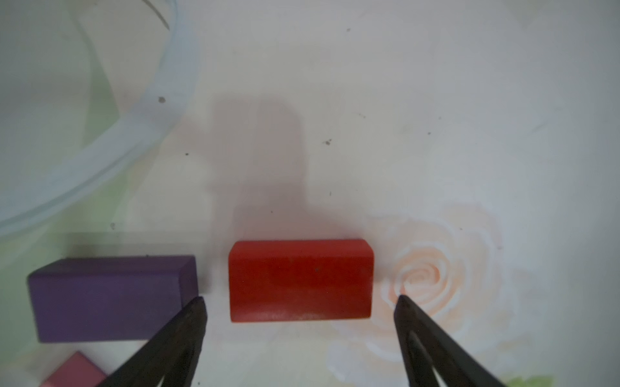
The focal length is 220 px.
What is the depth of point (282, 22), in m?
0.09
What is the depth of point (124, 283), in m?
0.09
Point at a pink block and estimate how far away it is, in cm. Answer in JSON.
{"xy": [78, 372], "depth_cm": 10.7}
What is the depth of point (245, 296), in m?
0.09
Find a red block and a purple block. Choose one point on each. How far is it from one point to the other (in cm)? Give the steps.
Red block: pixel (291, 280), depth ≈ 9.2 cm
Purple block: pixel (98, 299), depth ≈ 9.2 cm
Gap in the image plane ≈ 8.2 cm
Depth gap = 9.2 - 9.2 = 0.0 cm
Total distance = √(gap in the image plane² + depth gap²) = √(8.2² + 0.0²) = 8.2 cm
